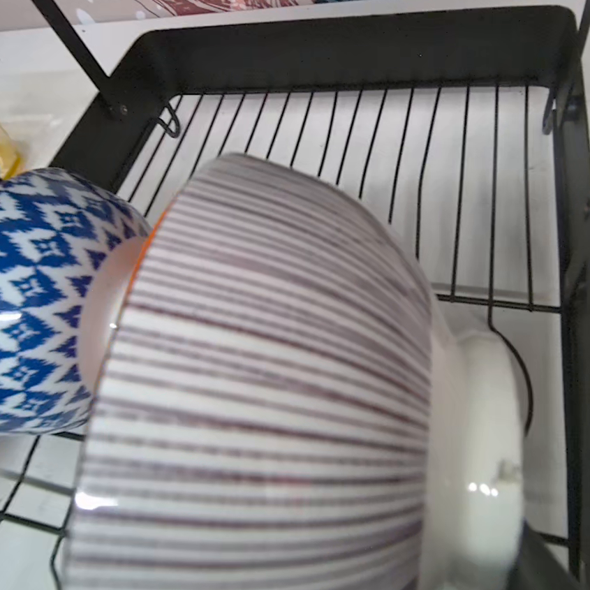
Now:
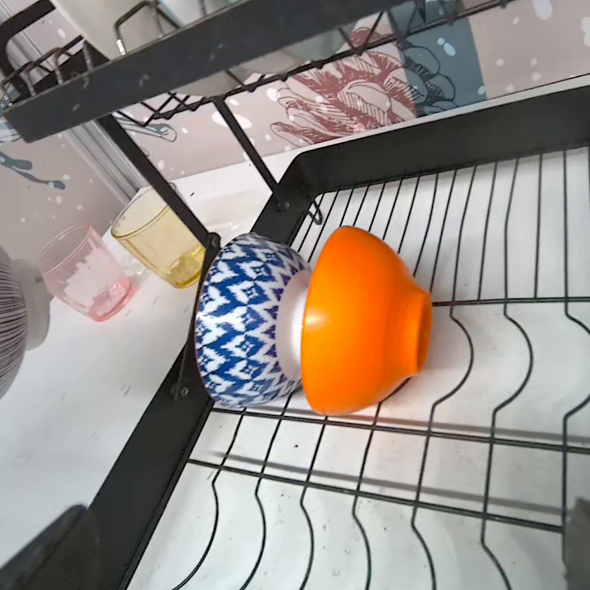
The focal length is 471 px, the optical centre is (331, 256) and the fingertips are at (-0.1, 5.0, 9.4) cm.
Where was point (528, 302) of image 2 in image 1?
[445, 299]
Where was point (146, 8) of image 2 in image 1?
out of view
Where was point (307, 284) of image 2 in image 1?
[135, 262]
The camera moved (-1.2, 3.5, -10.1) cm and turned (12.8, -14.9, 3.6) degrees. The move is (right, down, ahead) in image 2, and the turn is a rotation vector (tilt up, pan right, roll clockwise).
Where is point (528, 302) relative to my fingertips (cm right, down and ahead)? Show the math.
In image 1: (445, 299)
Lens distortion: small
Without the rotation = (445, 299) rotated by (-12.8, 14.9, -3.6) degrees = (604, 408)
Disparity in y = 408 - 302 = 106 px
Pixels from centre = 408 - 256 = 152 px
Depth = (focal length * move down - pixels from centre * move ahead) / disparity = (471 * 3.5 - 152 * (-10.1)) / 106 = (1648.5 - (-1535.2)) / 106 = 3183.7 / 106 = 30.0 cm
Right of the camera: about 12.6 cm
Down from the camera: about 2.7 cm
From the fingertips = (right, down, depth) - fingertips = (12.6, 2.7, 30.0) - (-0.1, 5.0, 9.4) = (12.7, -2.3, 20.6) cm
If I closed now, would that point be between the fingertips? no
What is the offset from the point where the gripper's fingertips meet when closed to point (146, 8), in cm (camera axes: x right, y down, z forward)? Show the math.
In image 1: out of view, so can't triangulate
Depth: about 19.8 cm
Right of the camera: about -7.8 cm
Down from the camera: about -9.8 cm
From the fingertips = (right, down, depth) - fingertips = (-7.8, -9.8, 19.8) - (-0.1, 5.0, 9.4) = (-7.7, -14.8, 10.4) cm
If I closed now, would that point be between the fingertips? no
